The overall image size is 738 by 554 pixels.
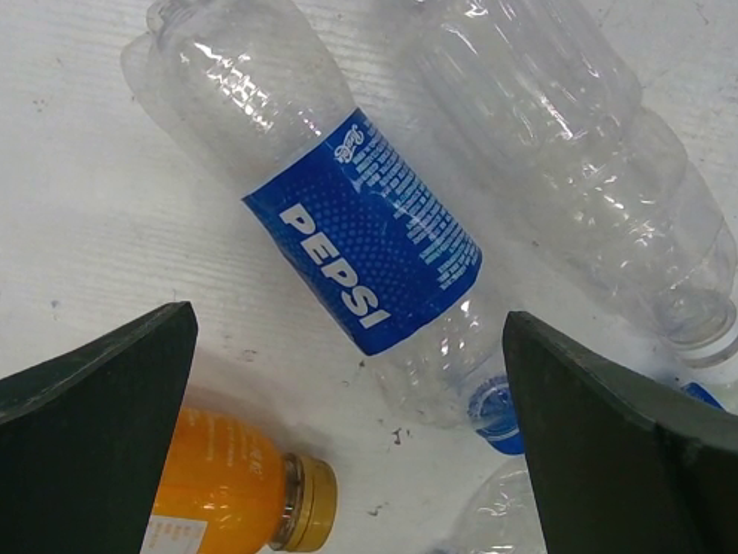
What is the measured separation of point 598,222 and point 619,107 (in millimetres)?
51

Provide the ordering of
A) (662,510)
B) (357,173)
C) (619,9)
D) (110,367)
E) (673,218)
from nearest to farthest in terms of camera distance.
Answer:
1. (662,510)
2. (110,367)
3. (357,173)
4. (619,9)
5. (673,218)

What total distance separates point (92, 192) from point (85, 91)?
0.134 feet

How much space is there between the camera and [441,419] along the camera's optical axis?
0.940 ft

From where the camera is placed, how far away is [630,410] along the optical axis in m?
0.086

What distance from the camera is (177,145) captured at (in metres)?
0.240

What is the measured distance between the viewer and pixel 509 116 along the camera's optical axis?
0.822ft

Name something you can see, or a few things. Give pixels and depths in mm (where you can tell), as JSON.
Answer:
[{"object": "blue-labelled Pepsi bottle", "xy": [353, 247], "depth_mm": 202}, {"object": "clear bottle", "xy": [561, 142]}, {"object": "stubby orange bottle", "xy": [222, 501], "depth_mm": 224}]

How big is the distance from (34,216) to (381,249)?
5.92 inches

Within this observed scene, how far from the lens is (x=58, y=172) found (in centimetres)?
23.8

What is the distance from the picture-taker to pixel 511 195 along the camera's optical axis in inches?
10.23

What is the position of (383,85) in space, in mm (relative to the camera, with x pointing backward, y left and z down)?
(-242, -6, -80)

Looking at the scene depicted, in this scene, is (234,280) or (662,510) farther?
(234,280)

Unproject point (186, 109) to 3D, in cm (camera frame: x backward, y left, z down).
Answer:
(-19.0, 6.0, -5.5)

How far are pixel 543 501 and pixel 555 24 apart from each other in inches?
7.83

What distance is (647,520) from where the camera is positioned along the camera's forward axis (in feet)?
0.258

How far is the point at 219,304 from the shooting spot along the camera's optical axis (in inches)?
10.25

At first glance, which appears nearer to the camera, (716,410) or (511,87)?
(716,410)
